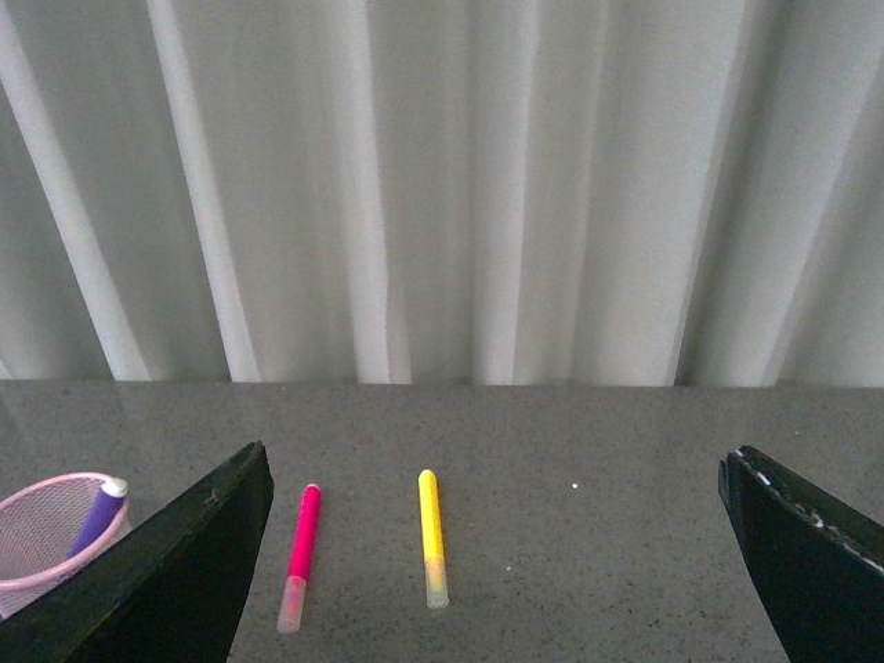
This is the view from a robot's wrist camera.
Give the sideways, vertical and forward/back distances from the fingertips to the pink cup near (53, 532). Report lengths in inches. No need to be exact. Return JSON. Use signs: + is right and up and forward.
Answer: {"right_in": -11, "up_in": -10, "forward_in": 8}
The pink pen near (300, 554), relative to the gripper: left side or right side? Return JSON.
Answer: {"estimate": "left"}
Tool tip moves 3.6 inches along its heading. Still short of the pink pen near (300, 554) afterwards? Return JSON.
Answer: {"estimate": true}
